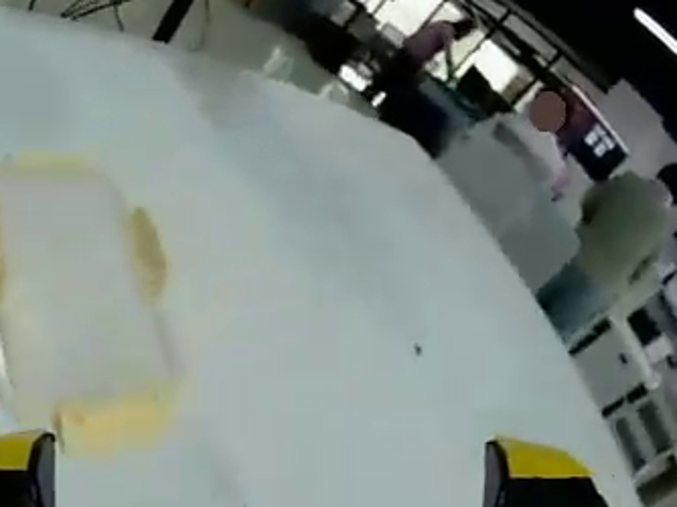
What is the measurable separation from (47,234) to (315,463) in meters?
0.226

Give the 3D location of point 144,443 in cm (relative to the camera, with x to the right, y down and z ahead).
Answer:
(-9.6, 9.9, 18.9)

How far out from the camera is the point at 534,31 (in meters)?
5.120

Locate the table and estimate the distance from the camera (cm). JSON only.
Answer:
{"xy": [406, 430], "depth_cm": 33.3}

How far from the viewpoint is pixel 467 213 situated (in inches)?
37.78

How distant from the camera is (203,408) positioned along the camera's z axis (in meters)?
0.227

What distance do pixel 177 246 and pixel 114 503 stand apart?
18.8 cm

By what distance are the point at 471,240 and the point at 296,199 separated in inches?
18.97

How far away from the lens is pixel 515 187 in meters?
1.287

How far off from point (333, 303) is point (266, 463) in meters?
0.173

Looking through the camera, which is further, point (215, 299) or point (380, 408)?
point (380, 408)

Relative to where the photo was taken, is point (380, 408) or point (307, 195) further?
point (307, 195)

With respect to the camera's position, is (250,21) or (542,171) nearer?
(542,171)

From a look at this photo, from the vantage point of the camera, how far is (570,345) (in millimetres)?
2531

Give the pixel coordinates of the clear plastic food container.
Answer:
[71, 299]

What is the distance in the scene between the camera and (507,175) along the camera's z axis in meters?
1.300

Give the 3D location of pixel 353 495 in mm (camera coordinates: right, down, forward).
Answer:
(16, 161, 255)

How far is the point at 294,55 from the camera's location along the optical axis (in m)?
4.306

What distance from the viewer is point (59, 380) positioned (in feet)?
0.575
